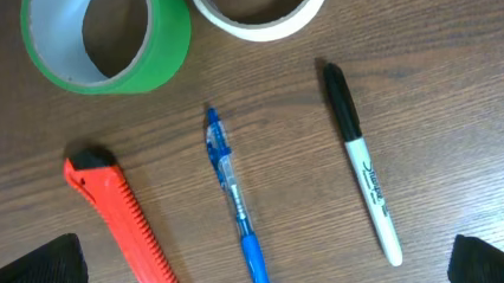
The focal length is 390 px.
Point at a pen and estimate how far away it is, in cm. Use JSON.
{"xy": [338, 95], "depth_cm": 24.3}
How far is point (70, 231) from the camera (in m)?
0.29
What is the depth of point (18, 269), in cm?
7.2
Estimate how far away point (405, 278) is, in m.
0.25
